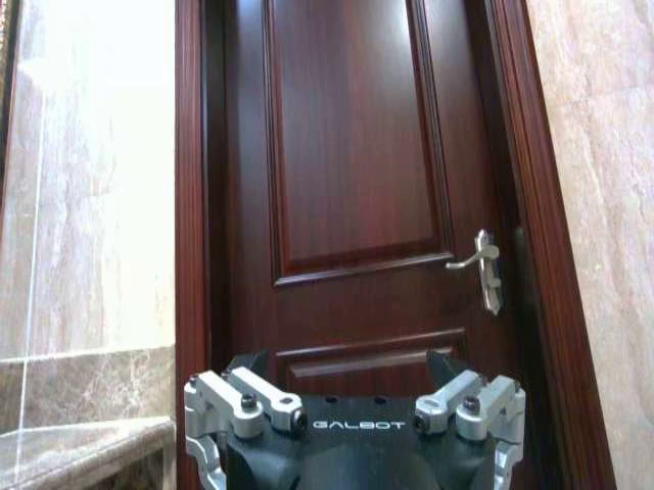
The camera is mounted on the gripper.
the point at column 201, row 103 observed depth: 83.2 cm
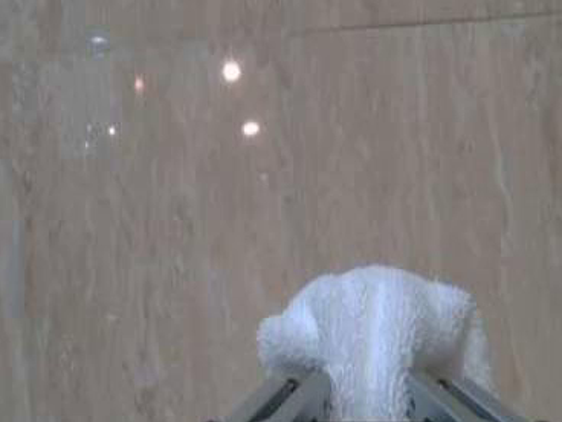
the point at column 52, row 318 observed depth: 29.7 cm
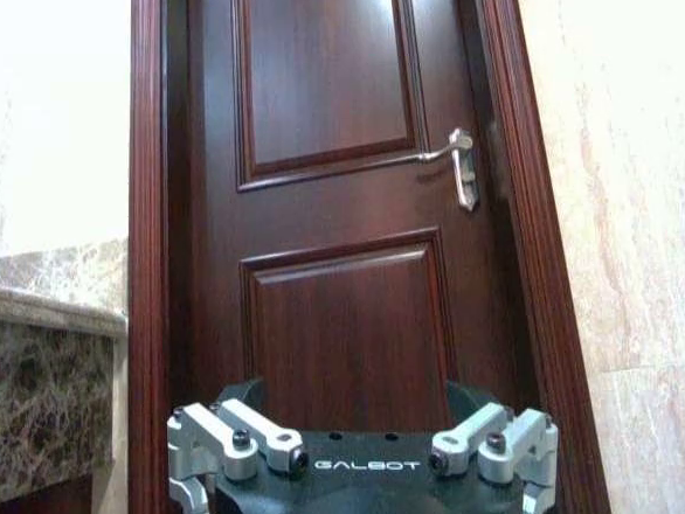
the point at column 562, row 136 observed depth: 75.7 cm
